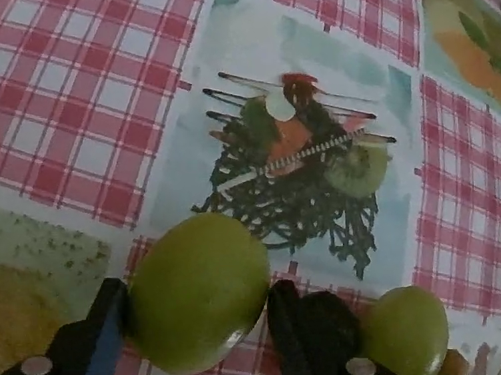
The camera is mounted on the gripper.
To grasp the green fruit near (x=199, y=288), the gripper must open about 2 inches.
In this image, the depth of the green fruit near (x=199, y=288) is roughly 4 inches.
